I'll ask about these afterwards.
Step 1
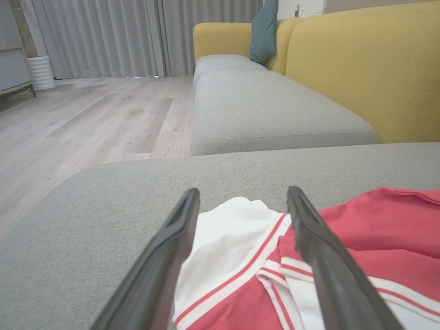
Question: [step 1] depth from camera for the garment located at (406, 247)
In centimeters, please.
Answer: 19 centimetres

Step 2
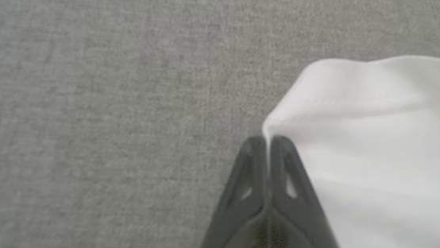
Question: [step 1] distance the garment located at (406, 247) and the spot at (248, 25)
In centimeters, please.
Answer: 286 centimetres

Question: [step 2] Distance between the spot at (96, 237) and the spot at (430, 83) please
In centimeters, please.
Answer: 10 centimetres

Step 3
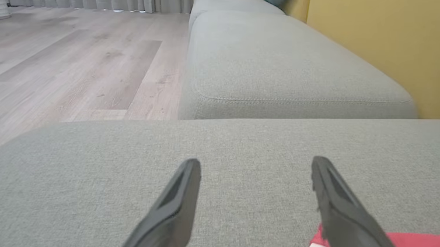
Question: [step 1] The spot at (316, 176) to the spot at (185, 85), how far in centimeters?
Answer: 283 centimetres

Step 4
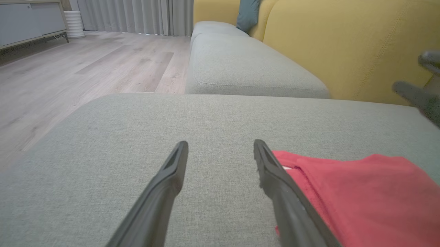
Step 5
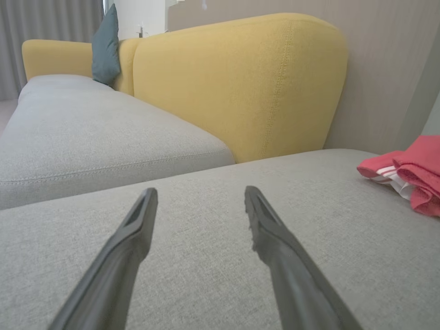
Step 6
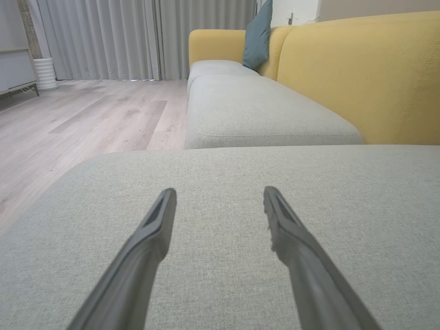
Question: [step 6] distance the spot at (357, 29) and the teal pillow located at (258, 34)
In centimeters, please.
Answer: 109 centimetres

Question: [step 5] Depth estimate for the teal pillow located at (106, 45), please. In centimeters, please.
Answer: 145 centimetres

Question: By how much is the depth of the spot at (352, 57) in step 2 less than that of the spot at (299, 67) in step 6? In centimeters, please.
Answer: 112 centimetres

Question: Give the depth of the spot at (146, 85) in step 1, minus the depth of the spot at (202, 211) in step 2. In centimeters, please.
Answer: 278 centimetres

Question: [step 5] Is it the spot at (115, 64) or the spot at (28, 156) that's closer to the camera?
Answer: The spot at (28, 156)

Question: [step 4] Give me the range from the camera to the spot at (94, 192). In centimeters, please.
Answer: 18 centimetres

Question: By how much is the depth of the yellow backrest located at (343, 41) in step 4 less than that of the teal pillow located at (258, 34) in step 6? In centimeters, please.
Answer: 113 centimetres

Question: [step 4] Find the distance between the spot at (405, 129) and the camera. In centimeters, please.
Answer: 34 centimetres

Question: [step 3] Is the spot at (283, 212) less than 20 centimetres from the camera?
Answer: No

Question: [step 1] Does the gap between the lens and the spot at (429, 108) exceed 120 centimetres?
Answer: No

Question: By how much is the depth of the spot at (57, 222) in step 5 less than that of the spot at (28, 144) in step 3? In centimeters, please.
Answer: 18 centimetres

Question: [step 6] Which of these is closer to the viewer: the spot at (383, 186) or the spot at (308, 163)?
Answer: The spot at (383, 186)

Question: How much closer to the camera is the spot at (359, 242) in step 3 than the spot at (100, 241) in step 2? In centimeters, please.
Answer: 3 centimetres

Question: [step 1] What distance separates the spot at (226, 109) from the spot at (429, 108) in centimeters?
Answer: 57 centimetres

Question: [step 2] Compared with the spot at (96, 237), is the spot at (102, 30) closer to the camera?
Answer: No

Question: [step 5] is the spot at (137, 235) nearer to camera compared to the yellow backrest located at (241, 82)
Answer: Yes

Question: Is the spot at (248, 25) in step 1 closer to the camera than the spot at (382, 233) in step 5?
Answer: No

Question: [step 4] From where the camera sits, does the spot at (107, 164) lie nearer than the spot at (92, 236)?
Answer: No

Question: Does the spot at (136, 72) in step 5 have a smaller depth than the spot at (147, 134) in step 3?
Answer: No

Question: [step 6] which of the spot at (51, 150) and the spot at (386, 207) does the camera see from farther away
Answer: The spot at (51, 150)

